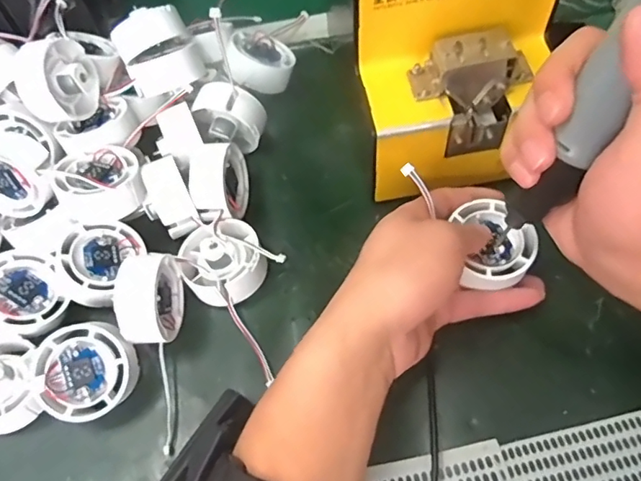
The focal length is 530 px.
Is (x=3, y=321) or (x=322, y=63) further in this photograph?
(x=322, y=63)

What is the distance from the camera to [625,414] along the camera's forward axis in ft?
0.966

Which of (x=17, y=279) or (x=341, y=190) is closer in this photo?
(x=17, y=279)

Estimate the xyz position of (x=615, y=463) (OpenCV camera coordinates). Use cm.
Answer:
(15.9, 12.0, 28.4)

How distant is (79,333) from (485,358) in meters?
0.241

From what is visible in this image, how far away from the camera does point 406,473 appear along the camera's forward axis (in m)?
0.286

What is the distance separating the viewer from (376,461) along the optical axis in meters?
0.292

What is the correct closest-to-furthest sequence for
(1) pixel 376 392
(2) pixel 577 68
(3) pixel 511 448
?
(2) pixel 577 68
(1) pixel 376 392
(3) pixel 511 448

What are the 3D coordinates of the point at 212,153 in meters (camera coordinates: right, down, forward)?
(-0.076, -0.062, 0.371)

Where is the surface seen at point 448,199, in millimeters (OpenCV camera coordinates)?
(80, -26, 331)

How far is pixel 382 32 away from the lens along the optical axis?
0.314 m

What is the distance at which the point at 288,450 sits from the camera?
0.766 feet

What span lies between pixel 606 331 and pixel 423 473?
14.2 cm

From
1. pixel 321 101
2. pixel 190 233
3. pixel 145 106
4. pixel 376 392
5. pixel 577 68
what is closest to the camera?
pixel 577 68

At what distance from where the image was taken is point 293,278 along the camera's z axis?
349 millimetres

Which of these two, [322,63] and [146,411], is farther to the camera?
[322,63]

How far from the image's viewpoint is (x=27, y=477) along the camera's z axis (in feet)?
1.018

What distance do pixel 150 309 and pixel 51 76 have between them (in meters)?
0.175

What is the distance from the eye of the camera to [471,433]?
298 mm

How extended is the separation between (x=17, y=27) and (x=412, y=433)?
1.385ft

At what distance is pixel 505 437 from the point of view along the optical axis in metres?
0.293

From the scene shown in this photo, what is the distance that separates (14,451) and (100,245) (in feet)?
0.435

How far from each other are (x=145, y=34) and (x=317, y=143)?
152mm
